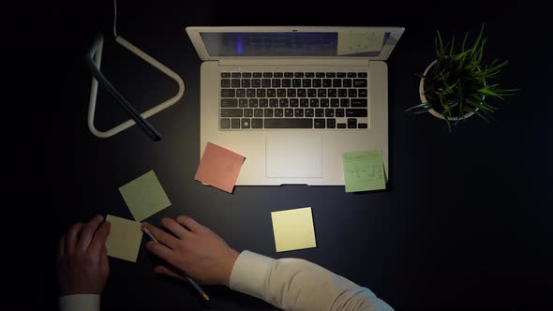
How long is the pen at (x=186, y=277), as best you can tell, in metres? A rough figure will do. Approximately 0.17 m.
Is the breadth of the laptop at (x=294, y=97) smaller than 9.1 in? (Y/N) N.
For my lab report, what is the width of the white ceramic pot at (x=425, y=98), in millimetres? Around 99 mm, I'd say.
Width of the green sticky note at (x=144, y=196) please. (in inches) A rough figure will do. Around 3 in, I'd say.
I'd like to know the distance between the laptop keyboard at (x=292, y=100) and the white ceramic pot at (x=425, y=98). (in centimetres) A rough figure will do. 24 cm
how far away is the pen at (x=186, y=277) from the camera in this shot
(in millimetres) Around 985 mm.
